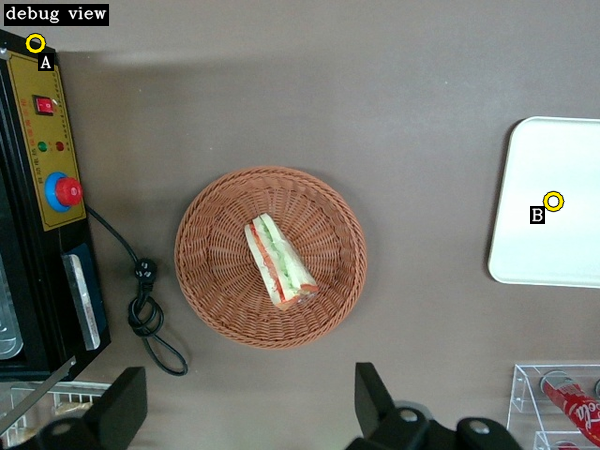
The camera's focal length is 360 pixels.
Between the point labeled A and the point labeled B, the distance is 797 millimeters.
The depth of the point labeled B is 573 millimeters.
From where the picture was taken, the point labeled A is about 497 millimeters away.
